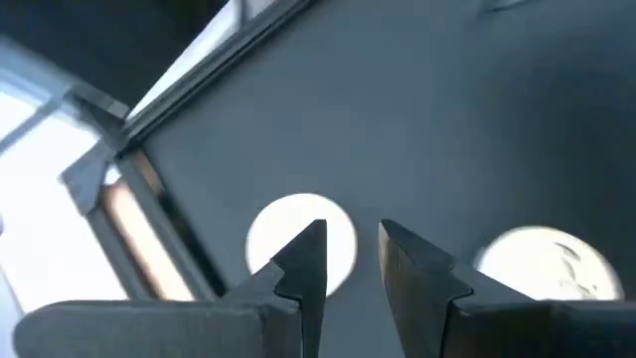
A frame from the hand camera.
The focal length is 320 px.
(1) Find the distance between the tin @ x=280, y=227 and the camera.
Solution: ~27.1 cm
(2) Which one's further back, the spot at pixel x=494, y=126 or the spot at pixel x=139, y=157?
Solution: the spot at pixel x=139, y=157
(3) What's the distance to the spot at pixel x=49, y=339 from the camera position?
Solution: ~3.6 cm
(4) The spot at pixel x=26, y=144 — depth?
Solution: ~38.5 cm
(5) How far is the spot at pixel x=239, y=181 from where the picture was taken?
Solution: ~32.8 cm
(6) Where along the depth axis is the spot at pixel x=558, y=98, counting from the camera?
Solution: ~29.2 cm
(7) Camera-to-spot at pixel x=265, y=60 range?
Solution: ~35.3 cm
(8) Roughly how far is the spot at pixel x=494, y=126 from the tin @ x=280, y=227 in the actual scene?
Solution: ~21.6 cm
